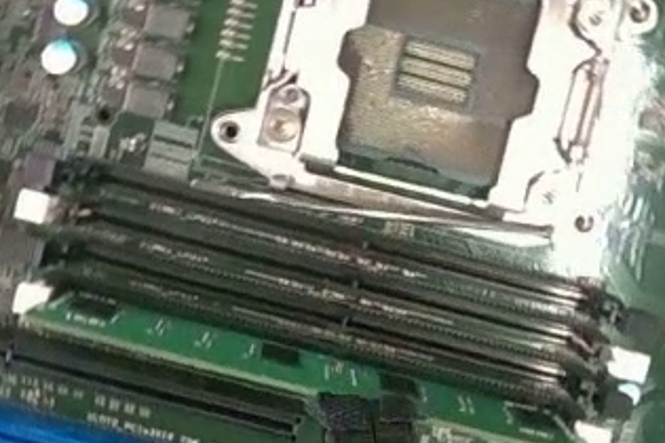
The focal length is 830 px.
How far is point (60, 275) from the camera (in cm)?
21.1
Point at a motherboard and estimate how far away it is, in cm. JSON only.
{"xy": [345, 34], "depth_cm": 21.0}
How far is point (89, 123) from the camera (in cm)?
21.4
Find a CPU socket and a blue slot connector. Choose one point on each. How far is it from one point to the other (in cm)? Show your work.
CPU socket: pixel (440, 55), depth ~ 21.2 cm
Blue slot connector: pixel (7, 429), depth ~ 20.6 cm
Gap across the image ~ 14.3 cm
Depth gap = 21.2 - 20.6 = 0.6 cm
Distance = sqrt(gap across the image**2 + depth gap**2) = sqrt(14.3**2 + 0.6**2) = 14.3 cm
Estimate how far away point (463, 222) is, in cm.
21.4
